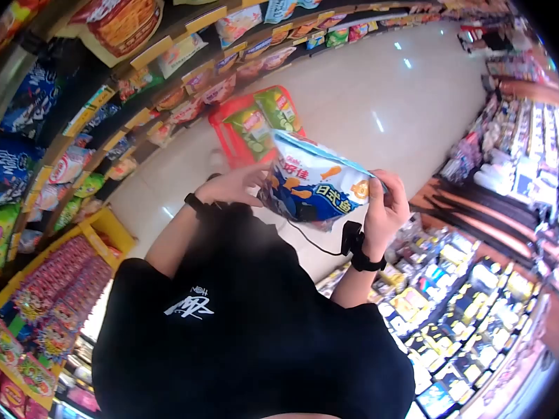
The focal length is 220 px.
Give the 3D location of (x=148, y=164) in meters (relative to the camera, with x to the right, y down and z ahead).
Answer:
(-0.737, -0.261, 1.035)

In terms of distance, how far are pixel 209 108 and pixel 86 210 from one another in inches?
34.77

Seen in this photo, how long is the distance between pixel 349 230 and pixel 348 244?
1.08 inches

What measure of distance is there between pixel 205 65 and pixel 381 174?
60.3 centimetres

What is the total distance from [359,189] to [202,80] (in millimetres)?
685

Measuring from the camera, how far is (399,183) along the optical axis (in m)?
0.27

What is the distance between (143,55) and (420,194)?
1944mm

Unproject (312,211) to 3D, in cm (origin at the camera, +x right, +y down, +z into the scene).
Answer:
(5.3, 0.3, 34.8)

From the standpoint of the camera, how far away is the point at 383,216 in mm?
284

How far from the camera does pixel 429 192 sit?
1.52 metres

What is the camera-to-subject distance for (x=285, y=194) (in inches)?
13.15

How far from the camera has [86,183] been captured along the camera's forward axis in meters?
0.57

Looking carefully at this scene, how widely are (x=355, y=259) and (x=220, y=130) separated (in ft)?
3.04

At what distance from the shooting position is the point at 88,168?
18.60 inches

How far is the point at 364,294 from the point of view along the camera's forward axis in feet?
1.22

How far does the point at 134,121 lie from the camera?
0.52m

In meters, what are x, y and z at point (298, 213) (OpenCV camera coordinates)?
(0.032, 0.006, 0.354)

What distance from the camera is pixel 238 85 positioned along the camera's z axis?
38.72 inches
